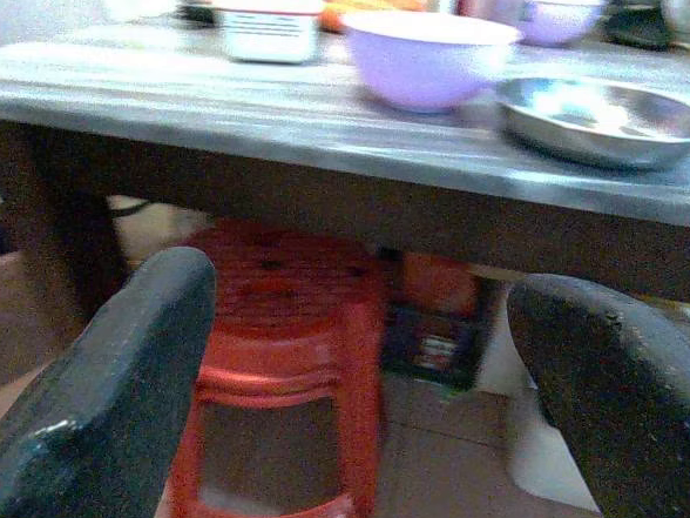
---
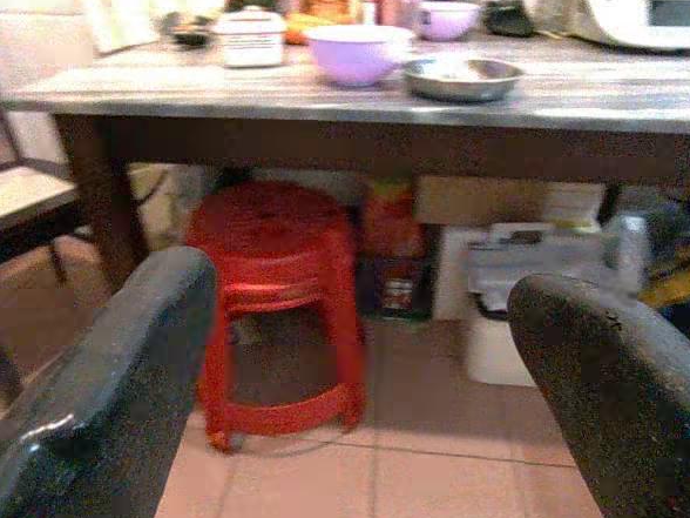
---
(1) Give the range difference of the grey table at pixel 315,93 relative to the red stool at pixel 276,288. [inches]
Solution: -6.9
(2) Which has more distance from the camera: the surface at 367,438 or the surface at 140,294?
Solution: surface at 367,438
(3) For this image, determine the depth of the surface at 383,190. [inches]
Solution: 45.4
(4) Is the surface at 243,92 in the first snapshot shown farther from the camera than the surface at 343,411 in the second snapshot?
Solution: no
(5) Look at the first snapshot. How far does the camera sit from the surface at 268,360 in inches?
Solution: 21.2
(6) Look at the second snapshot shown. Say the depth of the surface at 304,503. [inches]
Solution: 35.0
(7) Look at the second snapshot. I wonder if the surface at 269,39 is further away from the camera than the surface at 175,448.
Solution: yes
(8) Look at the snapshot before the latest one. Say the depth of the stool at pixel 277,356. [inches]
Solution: 21.2
